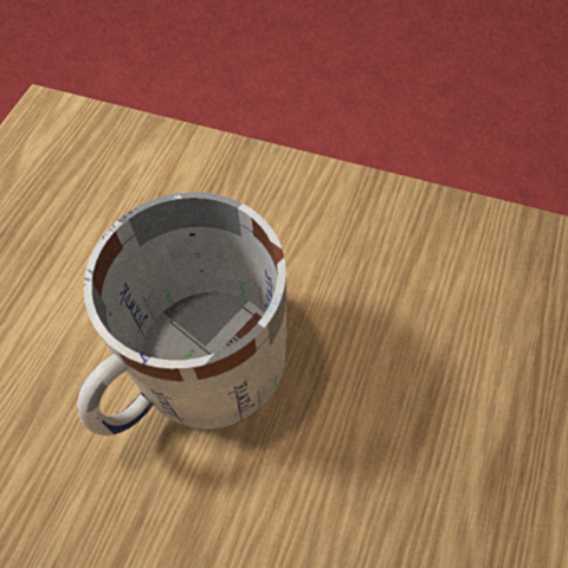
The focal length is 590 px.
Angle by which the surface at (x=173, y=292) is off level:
88 deg
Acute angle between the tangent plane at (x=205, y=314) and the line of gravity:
90 deg
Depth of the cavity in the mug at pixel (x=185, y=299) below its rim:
9.3 centimeters
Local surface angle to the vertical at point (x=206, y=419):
2 deg
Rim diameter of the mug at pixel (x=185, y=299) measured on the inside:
8.6 centimeters
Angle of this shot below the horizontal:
61 deg
